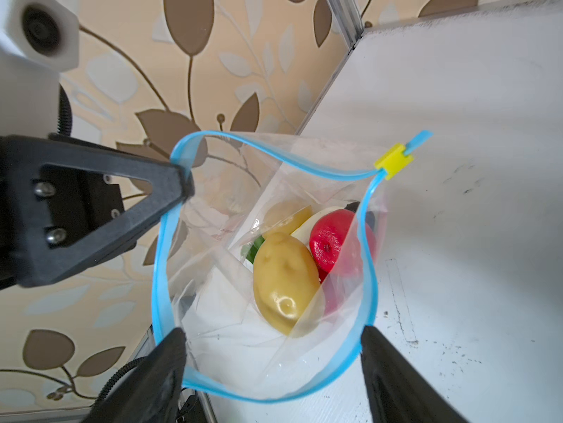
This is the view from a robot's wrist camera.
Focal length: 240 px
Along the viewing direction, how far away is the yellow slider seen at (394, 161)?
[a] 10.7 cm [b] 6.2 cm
[a]

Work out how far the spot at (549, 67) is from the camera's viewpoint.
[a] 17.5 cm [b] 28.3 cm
[b]

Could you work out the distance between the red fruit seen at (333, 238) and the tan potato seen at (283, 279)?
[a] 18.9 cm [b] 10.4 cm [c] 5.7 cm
[c]

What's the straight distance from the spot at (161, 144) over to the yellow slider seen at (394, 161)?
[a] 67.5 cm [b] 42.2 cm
[b]

